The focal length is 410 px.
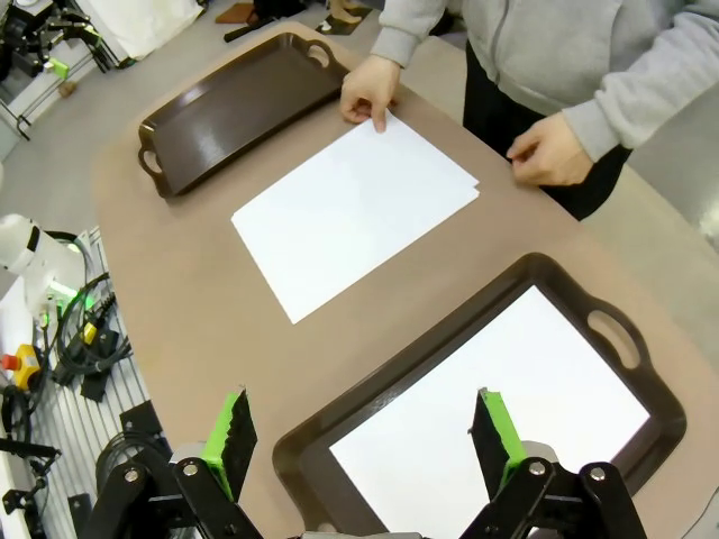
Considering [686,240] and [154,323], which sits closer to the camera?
[154,323]

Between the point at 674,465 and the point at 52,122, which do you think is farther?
the point at 52,122

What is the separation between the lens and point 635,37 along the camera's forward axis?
1.171 feet

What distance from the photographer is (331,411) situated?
0.420 meters

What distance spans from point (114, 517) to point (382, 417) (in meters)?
0.371

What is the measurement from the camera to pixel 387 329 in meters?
0.469

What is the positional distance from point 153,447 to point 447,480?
49.6 cm

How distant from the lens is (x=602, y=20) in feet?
1.196

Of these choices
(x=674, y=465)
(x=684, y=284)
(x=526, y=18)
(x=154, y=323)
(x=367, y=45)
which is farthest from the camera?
(x=367, y=45)

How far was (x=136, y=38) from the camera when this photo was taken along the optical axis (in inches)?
103.28

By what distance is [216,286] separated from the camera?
542 millimetres

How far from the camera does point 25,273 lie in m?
0.644

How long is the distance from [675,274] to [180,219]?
164.7 cm

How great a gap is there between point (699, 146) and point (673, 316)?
1040 millimetres

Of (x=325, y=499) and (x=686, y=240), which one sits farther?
(x=686, y=240)

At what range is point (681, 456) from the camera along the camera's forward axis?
330mm

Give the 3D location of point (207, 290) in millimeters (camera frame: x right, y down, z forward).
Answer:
(-215, 11, 543)

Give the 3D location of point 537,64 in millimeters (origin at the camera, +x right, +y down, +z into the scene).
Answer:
(250, -307, 476)

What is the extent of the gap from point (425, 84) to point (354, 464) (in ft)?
6.268

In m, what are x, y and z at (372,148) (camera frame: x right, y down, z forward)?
(0.018, -0.202, 0.589)

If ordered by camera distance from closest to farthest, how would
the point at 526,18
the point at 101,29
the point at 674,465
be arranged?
the point at 674,465
the point at 526,18
the point at 101,29

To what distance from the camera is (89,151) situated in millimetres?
2310

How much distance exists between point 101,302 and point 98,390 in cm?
19.6
